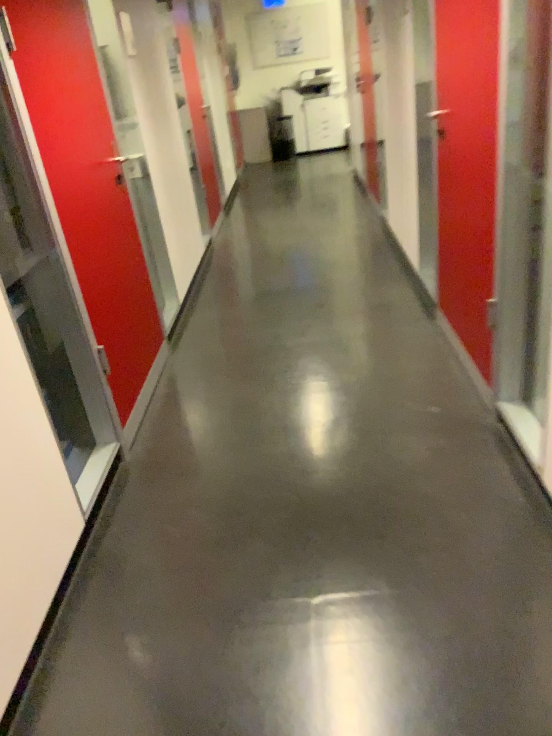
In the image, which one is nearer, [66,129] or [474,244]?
[66,129]

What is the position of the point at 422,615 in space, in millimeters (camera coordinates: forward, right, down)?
(1619, 395, 682)

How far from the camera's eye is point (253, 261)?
4664 millimetres

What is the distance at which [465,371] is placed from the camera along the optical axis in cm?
275

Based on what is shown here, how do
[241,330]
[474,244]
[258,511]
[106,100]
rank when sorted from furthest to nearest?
1. [241,330]
2. [106,100]
3. [474,244]
4. [258,511]

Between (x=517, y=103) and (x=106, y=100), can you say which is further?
(x=106, y=100)

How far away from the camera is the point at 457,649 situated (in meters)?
1.51

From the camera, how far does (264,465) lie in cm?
233

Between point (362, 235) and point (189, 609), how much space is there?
374 centimetres

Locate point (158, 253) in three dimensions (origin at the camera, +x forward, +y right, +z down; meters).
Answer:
(3.39, -0.65, -0.60)

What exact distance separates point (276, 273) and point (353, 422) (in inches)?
81.4

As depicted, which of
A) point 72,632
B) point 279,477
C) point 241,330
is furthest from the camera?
point 241,330

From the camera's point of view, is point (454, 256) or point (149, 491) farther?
point (454, 256)

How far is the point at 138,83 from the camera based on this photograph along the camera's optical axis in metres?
3.19

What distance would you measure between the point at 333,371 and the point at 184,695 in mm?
1702

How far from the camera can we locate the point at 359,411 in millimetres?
2576

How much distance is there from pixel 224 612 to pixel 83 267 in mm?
1275

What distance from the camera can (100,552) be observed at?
2012 mm

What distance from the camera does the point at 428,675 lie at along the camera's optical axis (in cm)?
146

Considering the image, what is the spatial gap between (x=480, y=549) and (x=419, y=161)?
97.2 inches

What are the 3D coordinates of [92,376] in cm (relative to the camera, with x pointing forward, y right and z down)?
(226, -68, 6)

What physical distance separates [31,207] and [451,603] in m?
1.76

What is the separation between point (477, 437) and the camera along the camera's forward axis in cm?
230
